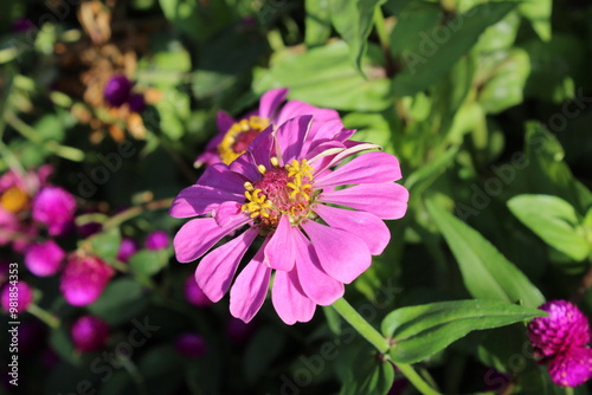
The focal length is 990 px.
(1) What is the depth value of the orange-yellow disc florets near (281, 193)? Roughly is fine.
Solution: 257 mm
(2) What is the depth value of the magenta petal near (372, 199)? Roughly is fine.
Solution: 255 mm
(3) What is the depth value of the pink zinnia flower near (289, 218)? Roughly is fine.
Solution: 259 mm
